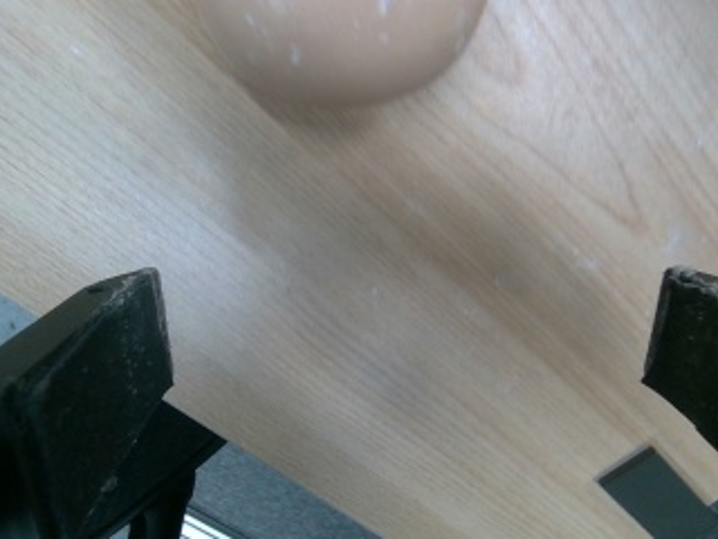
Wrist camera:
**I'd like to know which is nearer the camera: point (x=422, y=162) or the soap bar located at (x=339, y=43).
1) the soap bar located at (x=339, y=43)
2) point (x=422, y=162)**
1

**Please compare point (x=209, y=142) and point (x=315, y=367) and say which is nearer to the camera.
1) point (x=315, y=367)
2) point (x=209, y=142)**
2

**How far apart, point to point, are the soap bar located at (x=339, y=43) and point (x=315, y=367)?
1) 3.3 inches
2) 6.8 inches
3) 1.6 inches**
1

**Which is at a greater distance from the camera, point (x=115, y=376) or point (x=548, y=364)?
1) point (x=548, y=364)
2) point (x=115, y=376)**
1

